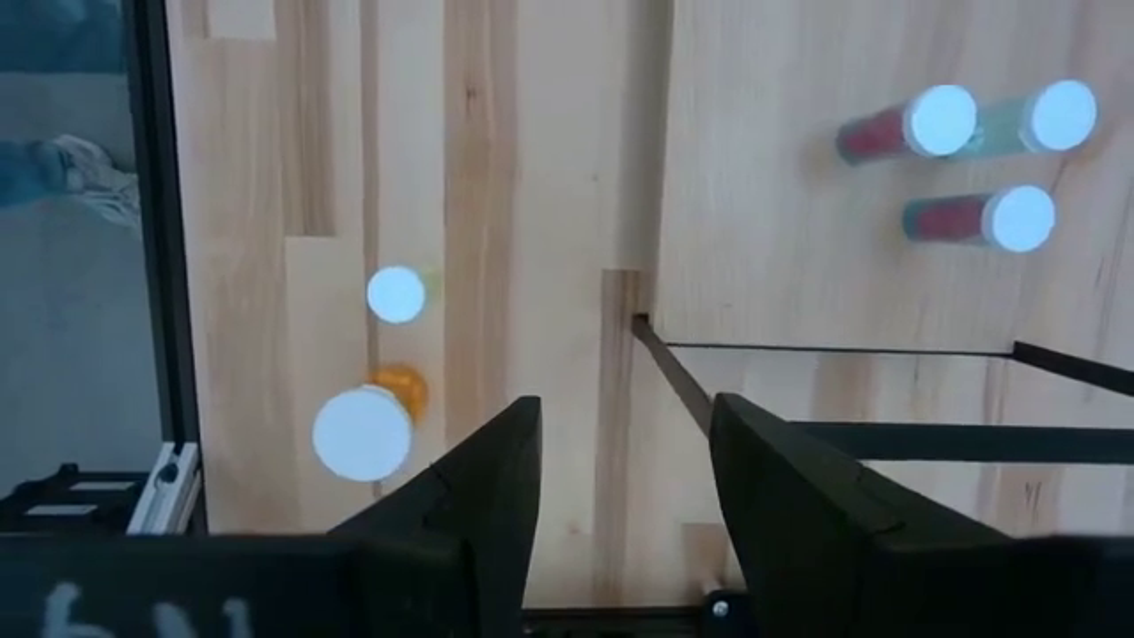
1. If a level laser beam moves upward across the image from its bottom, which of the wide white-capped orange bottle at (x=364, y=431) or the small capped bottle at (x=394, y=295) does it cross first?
the wide white-capped orange bottle
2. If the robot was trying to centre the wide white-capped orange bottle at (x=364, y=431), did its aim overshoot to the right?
yes
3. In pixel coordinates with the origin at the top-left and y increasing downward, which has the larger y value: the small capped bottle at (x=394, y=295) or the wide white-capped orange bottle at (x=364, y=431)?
the wide white-capped orange bottle
